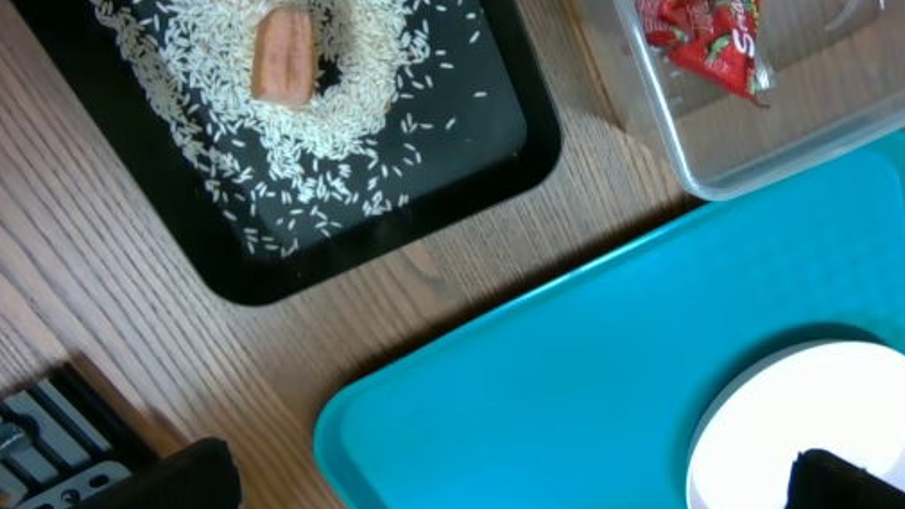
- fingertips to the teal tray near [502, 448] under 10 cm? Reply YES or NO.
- NO
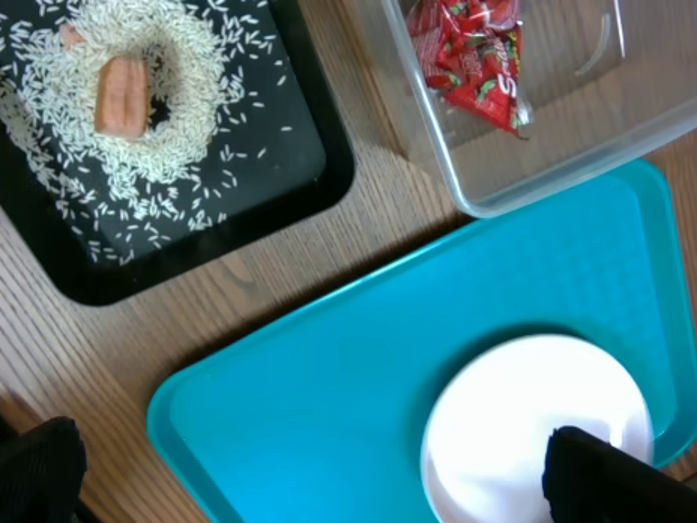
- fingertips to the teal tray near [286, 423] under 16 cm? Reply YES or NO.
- NO
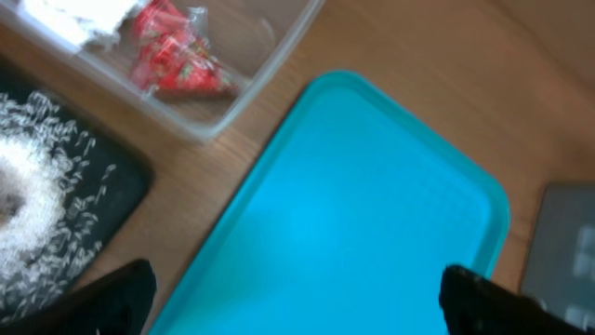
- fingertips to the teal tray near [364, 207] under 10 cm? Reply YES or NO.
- NO
